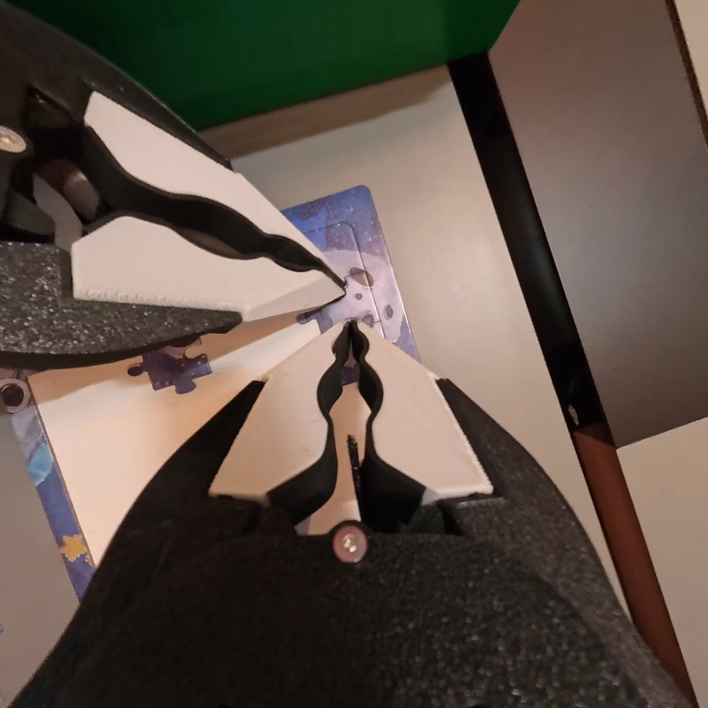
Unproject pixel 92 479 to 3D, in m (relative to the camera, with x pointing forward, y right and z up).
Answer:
(0.160, -0.141, -0.068)

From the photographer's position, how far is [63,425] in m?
0.16

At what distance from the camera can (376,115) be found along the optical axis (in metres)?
0.15

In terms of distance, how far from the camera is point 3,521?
161 millimetres

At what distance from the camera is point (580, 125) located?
15.2 cm

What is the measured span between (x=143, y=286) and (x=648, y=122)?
241mm

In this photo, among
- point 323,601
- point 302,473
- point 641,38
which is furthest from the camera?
point 641,38

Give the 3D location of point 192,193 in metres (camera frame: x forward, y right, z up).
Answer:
(0.094, -0.051, 0.051)

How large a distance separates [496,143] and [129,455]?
0.833 ft

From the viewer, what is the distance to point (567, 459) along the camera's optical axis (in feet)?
0.53

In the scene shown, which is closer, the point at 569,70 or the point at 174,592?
the point at 174,592

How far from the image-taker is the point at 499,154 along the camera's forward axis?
15.5 centimetres

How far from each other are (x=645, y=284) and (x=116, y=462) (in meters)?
0.30

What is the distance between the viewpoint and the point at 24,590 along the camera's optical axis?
0.16 m

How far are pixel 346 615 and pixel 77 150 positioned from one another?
12.8 centimetres

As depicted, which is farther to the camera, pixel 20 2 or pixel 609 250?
pixel 609 250

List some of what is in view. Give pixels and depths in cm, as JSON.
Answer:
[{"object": "dark bar", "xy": [517, 229], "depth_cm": 15.7}]

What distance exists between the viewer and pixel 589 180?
0.15 m
